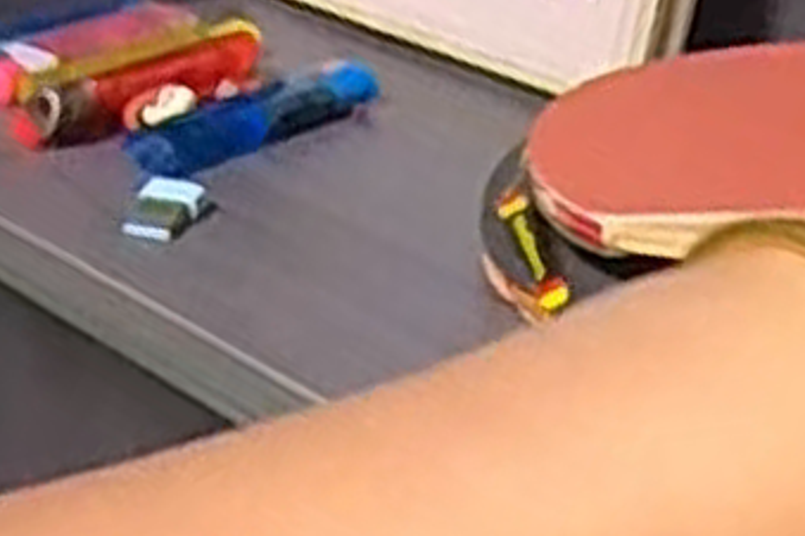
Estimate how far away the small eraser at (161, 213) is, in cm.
42.7
